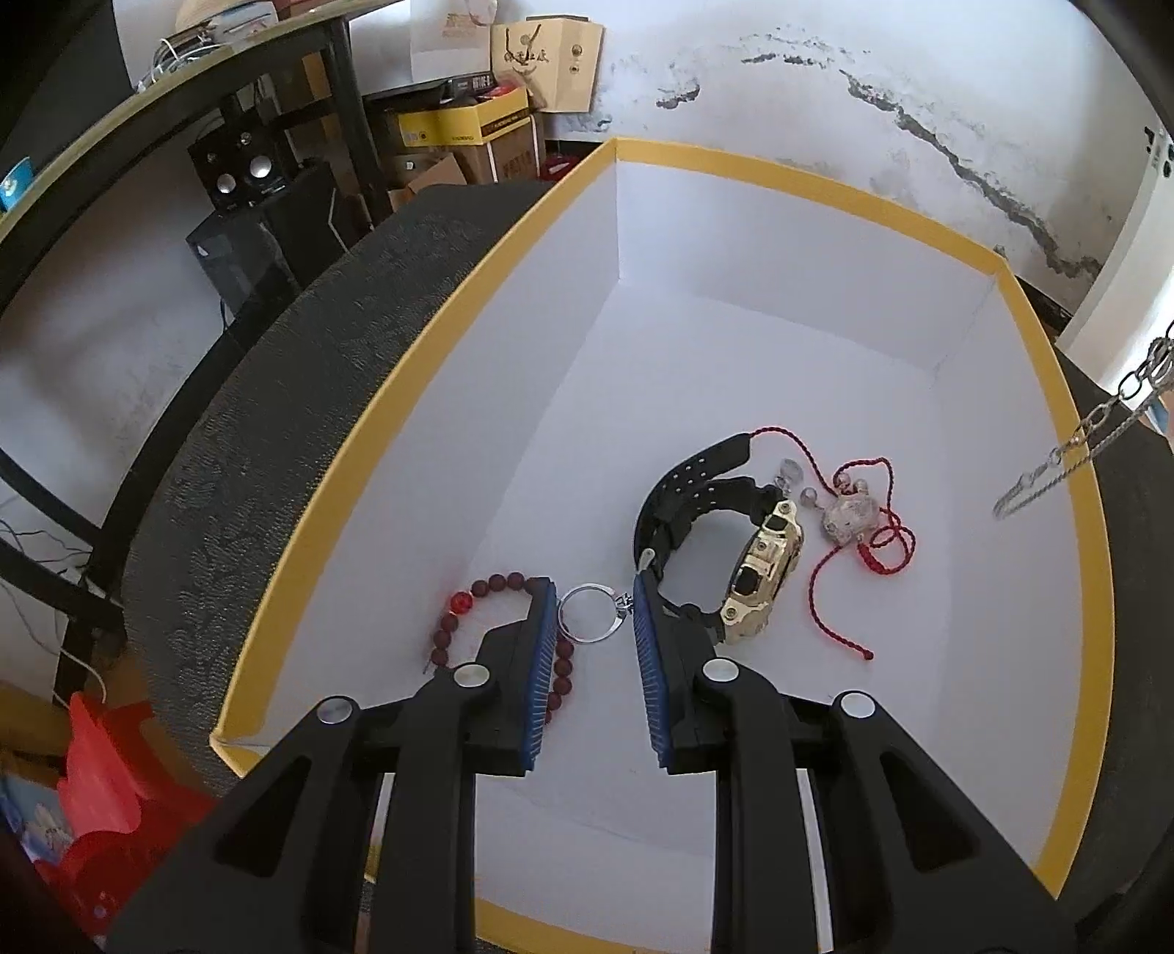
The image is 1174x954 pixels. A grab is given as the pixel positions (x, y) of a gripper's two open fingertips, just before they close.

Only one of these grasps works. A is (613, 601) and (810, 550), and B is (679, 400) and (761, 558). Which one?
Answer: A

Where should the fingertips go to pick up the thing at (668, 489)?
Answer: [[674, 456], [748, 649]]

